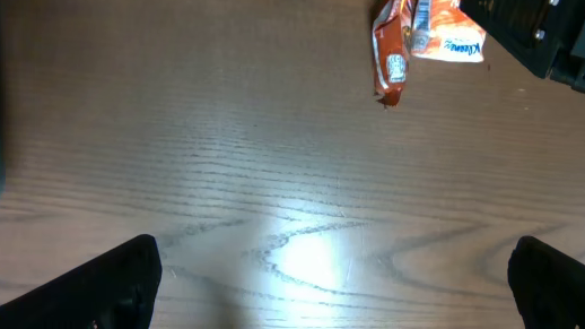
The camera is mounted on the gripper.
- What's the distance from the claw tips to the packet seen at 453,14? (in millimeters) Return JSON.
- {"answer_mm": 219}
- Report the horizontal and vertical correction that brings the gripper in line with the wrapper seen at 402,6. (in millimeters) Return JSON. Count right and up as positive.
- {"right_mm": 47, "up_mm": 35}
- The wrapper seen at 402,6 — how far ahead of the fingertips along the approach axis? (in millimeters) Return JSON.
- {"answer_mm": 193}
